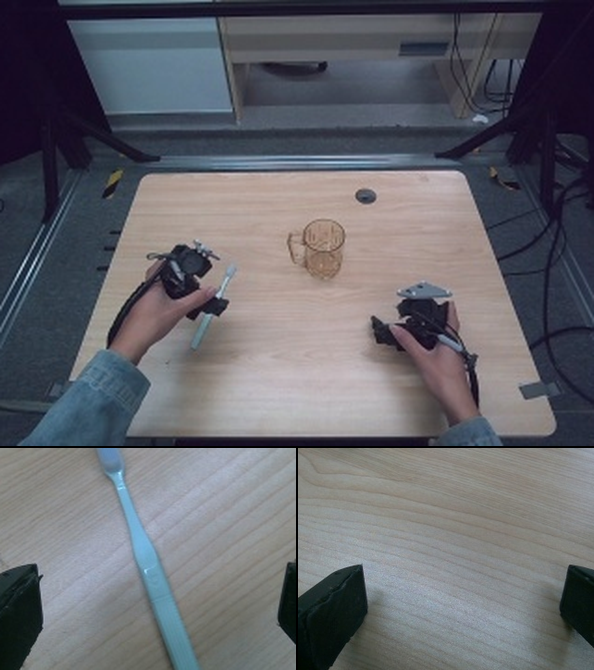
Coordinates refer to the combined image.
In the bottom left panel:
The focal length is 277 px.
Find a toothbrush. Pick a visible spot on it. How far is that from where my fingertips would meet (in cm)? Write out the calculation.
Where the fingertips would meet: pixel (155, 576), depth ≈ 11.2 cm
Toothbrush: pixel (140, 544), depth ≈ 15.3 cm
Ahead = object depth − fingertip depth = 15.3 − 11.2 = 4.1 cm
Right of the fingertips ≈ -0.4 cm
Down from the fingertips ≈ -1.5 cm
Total distance = √(ahead² + right² + down²) = √(4.1² + (-0.4)² + (-1.5)²) = 4.4 cm
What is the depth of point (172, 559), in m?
0.154
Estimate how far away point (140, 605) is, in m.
0.152
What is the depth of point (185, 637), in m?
0.146
